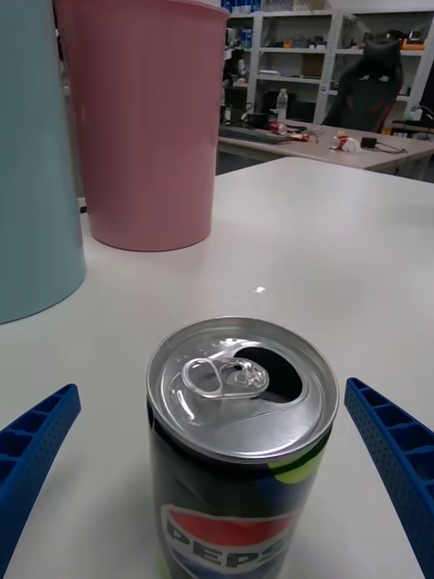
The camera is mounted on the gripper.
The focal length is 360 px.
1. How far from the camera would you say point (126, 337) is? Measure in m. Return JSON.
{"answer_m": 0.264}
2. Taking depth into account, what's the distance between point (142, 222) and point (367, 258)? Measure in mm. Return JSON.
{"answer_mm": 253}
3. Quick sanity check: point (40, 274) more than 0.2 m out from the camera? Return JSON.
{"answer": true}
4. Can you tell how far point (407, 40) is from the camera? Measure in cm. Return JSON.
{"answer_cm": 532.2}
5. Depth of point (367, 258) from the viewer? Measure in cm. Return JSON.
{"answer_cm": 40.3}
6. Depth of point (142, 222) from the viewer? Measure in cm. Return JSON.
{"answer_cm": 36.9}
